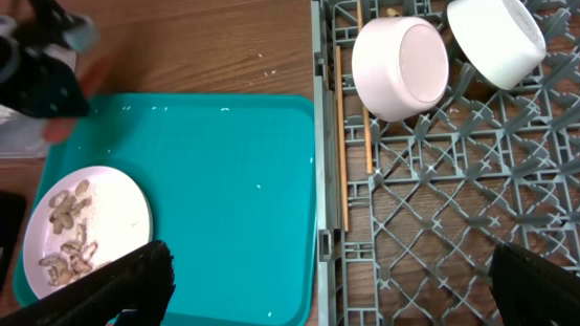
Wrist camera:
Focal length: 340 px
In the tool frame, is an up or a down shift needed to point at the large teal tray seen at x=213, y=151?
down

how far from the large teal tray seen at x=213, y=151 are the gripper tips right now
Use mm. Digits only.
412

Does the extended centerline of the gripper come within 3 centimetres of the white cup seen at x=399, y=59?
nope

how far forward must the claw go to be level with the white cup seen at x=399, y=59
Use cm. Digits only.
26.0

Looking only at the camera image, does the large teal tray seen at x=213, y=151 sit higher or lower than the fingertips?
higher

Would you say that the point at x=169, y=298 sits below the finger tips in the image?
yep

